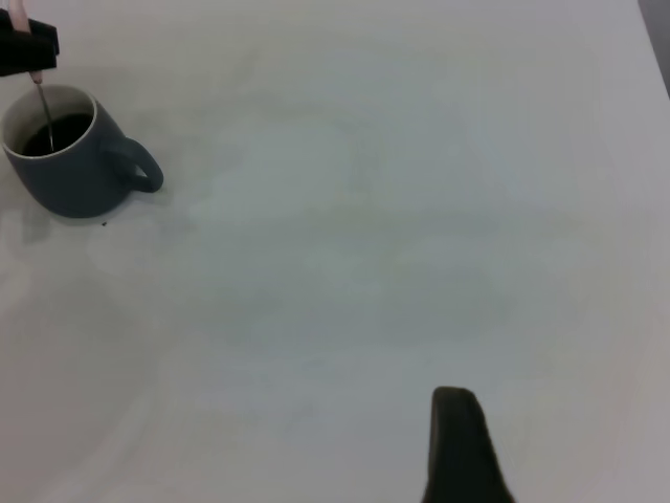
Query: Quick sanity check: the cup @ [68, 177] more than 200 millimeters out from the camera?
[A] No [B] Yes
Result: [B] Yes
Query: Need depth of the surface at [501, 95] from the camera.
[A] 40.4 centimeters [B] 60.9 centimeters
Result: [B] 60.9 centimeters
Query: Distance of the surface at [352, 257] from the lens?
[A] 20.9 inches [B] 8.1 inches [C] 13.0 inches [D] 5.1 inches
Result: [A] 20.9 inches
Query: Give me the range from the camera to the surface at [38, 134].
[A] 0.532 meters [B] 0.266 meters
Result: [A] 0.532 meters
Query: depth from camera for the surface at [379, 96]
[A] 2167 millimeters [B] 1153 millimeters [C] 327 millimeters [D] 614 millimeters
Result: [D] 614 millimeters
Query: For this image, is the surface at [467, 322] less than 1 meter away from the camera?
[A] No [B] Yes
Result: [B] Yes
